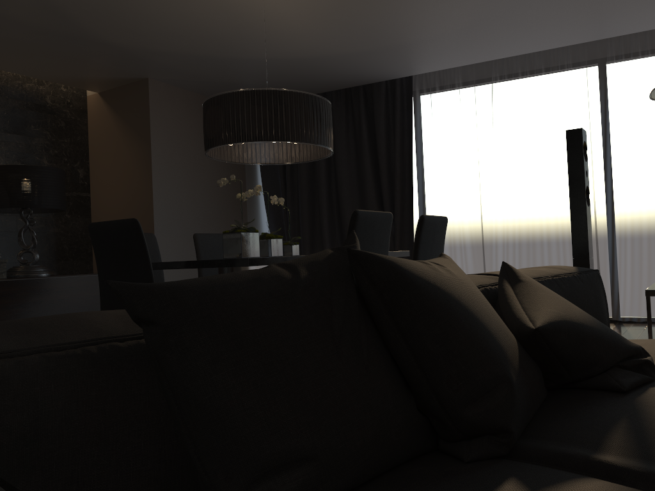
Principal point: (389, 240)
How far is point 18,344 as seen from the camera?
0.71 m

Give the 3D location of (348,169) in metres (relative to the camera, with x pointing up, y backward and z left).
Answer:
(0.78, -6.22, 0.45)

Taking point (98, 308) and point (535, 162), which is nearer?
point (98, 308)

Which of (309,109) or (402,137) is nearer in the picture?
(309,109)

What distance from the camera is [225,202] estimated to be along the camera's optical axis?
20.2ft

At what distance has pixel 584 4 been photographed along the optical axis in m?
4.12

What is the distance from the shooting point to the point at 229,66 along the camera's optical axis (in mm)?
5094

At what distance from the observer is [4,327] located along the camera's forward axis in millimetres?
754

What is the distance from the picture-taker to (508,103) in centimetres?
567

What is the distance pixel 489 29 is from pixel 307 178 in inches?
107

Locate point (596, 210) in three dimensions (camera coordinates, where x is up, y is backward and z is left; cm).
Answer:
(28, -530, -195)

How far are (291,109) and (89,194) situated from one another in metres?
3.55

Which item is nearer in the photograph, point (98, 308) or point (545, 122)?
point (98, 308)

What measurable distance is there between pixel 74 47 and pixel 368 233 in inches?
131

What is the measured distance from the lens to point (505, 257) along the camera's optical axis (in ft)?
18.6

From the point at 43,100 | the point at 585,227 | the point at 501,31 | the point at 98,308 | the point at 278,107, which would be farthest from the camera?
the point at 43,100

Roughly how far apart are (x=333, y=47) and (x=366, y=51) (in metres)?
0.30

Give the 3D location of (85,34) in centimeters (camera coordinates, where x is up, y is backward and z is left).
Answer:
(155, -424, 229)

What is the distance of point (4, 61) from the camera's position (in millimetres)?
4698

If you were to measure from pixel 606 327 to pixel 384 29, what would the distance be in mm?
3646

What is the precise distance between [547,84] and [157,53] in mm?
3593

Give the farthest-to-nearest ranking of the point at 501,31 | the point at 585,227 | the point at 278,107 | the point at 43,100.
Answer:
the point at 43,100, the point at 501,31, the point at 278,107, the point at 585,227

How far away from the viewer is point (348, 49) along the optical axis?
189 inches
